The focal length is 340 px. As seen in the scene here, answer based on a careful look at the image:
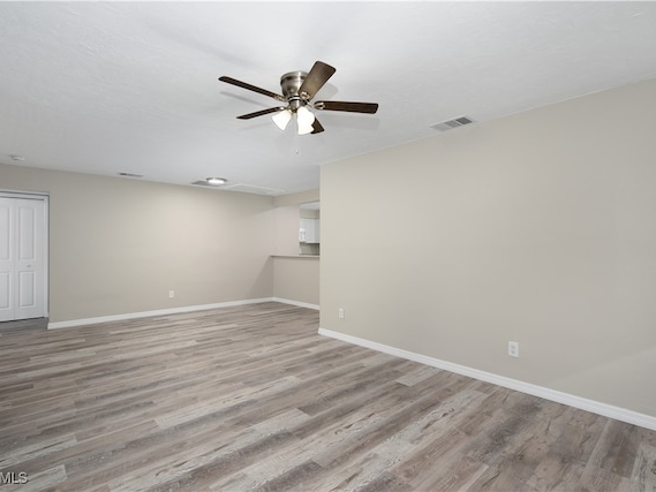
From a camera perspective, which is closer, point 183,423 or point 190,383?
point 183,423

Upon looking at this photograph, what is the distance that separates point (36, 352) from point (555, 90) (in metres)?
5.97

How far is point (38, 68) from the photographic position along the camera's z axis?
7.34ft

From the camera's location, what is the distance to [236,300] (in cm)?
733

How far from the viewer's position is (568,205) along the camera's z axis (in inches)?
112

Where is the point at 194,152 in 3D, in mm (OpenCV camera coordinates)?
(-1716, -1195, 4289)

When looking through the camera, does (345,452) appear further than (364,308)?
No

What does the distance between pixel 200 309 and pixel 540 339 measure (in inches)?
227

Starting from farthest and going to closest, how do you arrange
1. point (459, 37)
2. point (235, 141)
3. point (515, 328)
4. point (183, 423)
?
point (235, 141) → point (515, 328) → point (183, 423) → point (459, 37)

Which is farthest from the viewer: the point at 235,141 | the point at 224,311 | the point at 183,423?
the point at 224,311

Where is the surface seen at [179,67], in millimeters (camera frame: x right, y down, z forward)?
(-1007, -1208, 2261)

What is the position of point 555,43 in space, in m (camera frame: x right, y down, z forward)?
(1.35, -1.21, 2.07)

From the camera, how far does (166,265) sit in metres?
6.33

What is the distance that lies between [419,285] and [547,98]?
2.08m

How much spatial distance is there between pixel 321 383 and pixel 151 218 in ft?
15.4

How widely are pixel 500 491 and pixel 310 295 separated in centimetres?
548

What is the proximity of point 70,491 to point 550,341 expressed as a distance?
3.47 meters

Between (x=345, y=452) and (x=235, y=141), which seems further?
(x=235, y=141)

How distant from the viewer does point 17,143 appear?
381cm

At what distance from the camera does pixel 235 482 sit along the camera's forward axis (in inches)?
72.8

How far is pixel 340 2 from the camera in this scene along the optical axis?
1707 millimetres

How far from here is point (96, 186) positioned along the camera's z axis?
18.1 ft

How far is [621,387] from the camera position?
8.53ft
